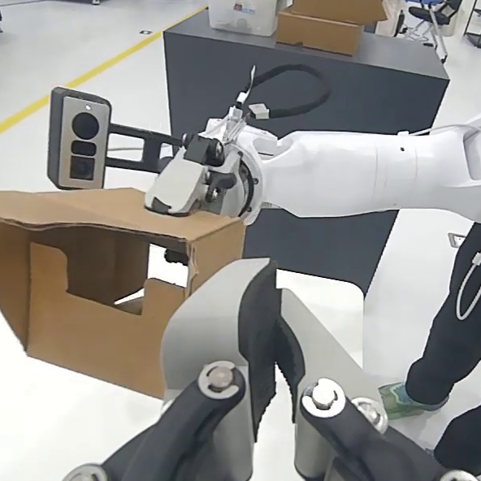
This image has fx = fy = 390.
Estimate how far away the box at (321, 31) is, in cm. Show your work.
Real size ≈ 21.4 cm
Edge pixels: (277, 23), (360, 38)
Apparent size = √((360 - 277)² + (38 - 23)²) = 84 px
Depth = focal length × real size / apparent size = 390 × 21.4 / 84 = 99.4 cm
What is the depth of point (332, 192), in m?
0.378
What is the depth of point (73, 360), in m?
0.186
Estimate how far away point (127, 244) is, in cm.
22.6
